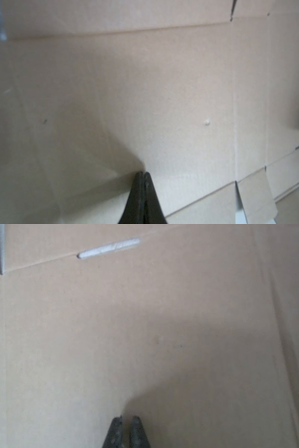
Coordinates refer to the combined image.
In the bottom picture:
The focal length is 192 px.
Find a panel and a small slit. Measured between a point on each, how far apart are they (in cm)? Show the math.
Panel: at (77, 336), depth ≈ 11.1 cm
Small slit: at (108, 248), depth ≈ 11.4 cm
Offset in the image plane ≈ 5.2 cm
Depth offset = 11.4 - 11.1 = 0.3 cm
Total distance = sqrt(offset in the image plane^2 + depth offset^2) = sqrt(5.2^2 + 0.3^2) = 5.2 cm
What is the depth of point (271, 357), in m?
0.083
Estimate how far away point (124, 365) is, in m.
0.101
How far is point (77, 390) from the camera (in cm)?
10.6
